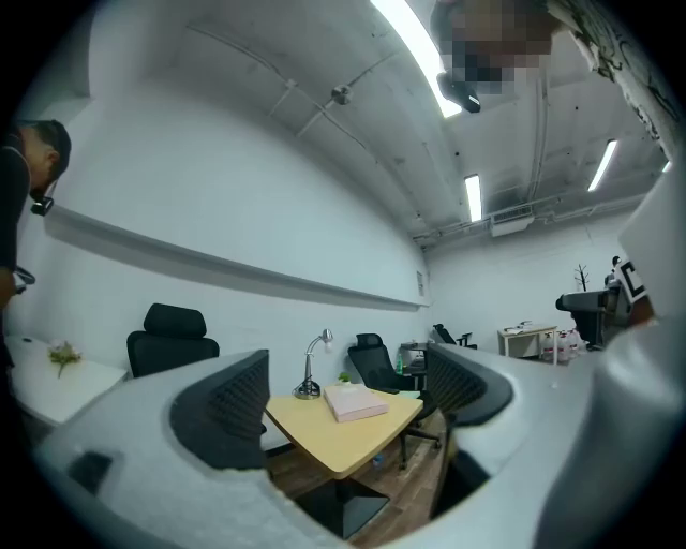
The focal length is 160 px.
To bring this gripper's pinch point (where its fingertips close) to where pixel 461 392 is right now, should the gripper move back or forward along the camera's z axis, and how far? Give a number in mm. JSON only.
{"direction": "back", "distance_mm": 33}

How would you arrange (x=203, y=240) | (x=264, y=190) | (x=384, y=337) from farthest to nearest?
(x=384, y=337), (x=264, y=190), (x=203, y=240)

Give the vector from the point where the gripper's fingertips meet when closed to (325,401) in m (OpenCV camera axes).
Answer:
(-0.121, 0.625, 0.597)

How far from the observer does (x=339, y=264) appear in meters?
1.573

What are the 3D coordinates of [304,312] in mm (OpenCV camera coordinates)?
(-362, 354, 1349)

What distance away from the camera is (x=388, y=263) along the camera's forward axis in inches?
93.41

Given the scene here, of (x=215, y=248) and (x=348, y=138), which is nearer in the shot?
(x=215, y=248)

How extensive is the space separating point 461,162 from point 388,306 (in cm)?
252.8

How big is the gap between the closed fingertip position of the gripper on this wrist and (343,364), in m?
1.690

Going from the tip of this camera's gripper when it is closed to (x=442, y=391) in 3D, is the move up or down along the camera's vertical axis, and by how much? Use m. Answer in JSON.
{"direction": "down", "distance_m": 0.039}

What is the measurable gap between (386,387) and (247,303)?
1.447 m

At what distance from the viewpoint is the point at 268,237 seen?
1.080m

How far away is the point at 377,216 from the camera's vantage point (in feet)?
7.993

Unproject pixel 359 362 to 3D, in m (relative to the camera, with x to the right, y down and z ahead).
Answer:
(0.121, 0.876, 1.427)

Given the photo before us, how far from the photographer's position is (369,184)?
2196mm

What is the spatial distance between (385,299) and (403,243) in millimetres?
1321

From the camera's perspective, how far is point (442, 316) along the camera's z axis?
3485 mm

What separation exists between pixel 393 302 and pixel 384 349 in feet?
3.269

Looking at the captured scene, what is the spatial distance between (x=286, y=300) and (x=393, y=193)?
2.190 m

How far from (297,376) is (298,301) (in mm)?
625

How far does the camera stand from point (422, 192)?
249.9cm

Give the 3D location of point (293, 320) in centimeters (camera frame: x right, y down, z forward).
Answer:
(-43.8, 39.5, 125.1)

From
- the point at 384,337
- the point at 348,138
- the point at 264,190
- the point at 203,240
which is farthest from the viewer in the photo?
the point at 384,337

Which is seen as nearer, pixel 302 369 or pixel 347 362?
pixel 302 369

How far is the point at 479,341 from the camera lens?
277.5cm

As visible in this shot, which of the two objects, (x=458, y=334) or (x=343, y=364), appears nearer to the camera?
(x=343, y=364)

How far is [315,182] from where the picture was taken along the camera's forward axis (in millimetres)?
1545
